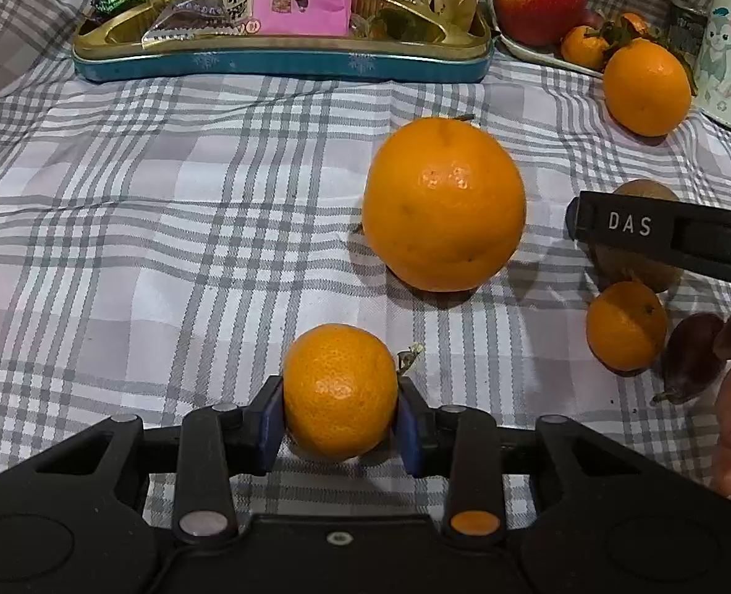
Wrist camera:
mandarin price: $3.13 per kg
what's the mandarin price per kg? $3.13 per kg
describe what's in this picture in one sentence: A black gripper holds a small orange citrus fruit over a checked cloth, with more fruit and a tray of wrapped items around it.
How far away does the spot at pixel (426, 153) sit from the point where this was shot? 16.0 cm
Which of the spot at pixel (211, 397) or the checked cloth at pixel (91, 224) is the shorter distance from the camera? the spot at pixel (211, 397)
Which is the more distant of the small mandarin at pixel (340, 390) and the spot at pixel (13, 574)? the small mandarin at pixel (340, 390)
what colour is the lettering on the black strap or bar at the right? white
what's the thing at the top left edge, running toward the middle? It's a metal tray or tin with wrapped packets in it.
